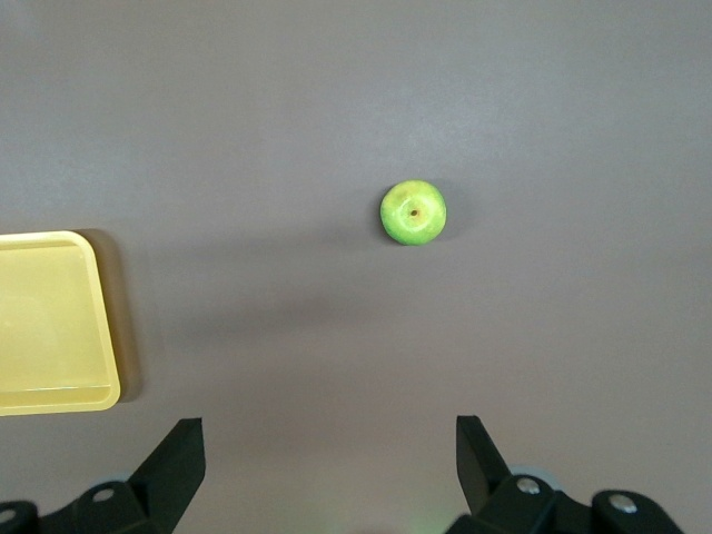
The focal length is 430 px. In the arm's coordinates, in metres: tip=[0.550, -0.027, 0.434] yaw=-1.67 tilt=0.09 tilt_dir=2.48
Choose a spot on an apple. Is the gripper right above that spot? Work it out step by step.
Apple: pixel (414, 213)
Where the gripper would land: (363, 250)
Offset right in the picture: about 0.064 m
Offset up in the picture: about 0.055 m
Picture right, in the arm's axes = (cos(yaw), sin(yaw)) = (cos(-1.67), sin(-1.67)) = (-0.099, -0.995)
Picture up, in the arm's axes = (-sin(yaw), cos(yaw)) = (0.995, -0.099)
Move = offset right * picture right + offset up * picture up = 0.064 * (-0.099, -0.995) + 0.055 * (0.995, -0.099) = (0.048, -0.069) m
Goal = tip + move = (0.550, -0.027) + (0.048, -0.069) = (0.598, -0.096) m
Length of the move = sqrt(0.048^2 + (-0.069)^2) = 0.084 m
Lined up (within 0.02 m)? 0.084 >= 0.02, so no
